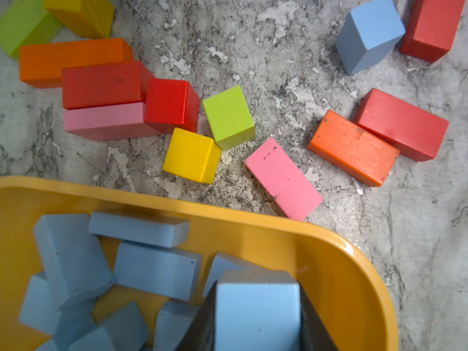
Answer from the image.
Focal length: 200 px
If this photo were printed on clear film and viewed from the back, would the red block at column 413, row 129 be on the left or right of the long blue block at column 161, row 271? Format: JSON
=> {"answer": "left"}
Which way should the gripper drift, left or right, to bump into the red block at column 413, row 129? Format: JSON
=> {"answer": "right"}
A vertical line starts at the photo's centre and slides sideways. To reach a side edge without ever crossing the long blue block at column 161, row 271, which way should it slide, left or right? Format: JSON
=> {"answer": "right"}
